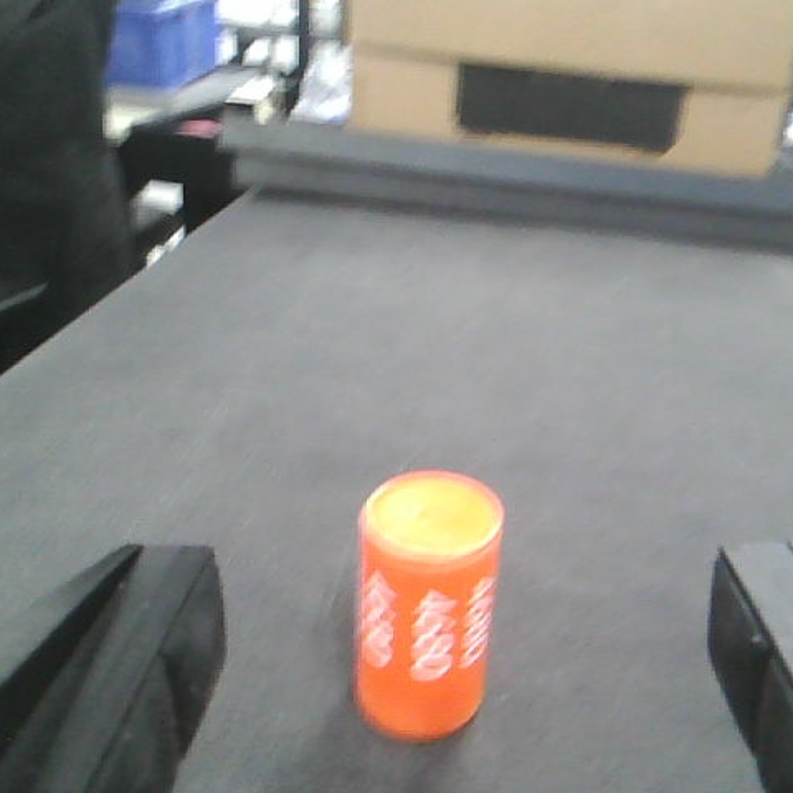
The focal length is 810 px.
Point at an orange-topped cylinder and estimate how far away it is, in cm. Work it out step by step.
Location: (430, 524)
Endpoints: (357, 602), (490, 608)
Span in pixels = √((490 - 357)² + (608 - 602)²) = 133 px
True span ≈ 4.4 cm
Depth = focal length × true span / span in pixels = 810 × 4.4 / 133 = 26.8 cm
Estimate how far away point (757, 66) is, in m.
0.823
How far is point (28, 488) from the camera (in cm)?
39.0
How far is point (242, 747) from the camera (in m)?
0.272
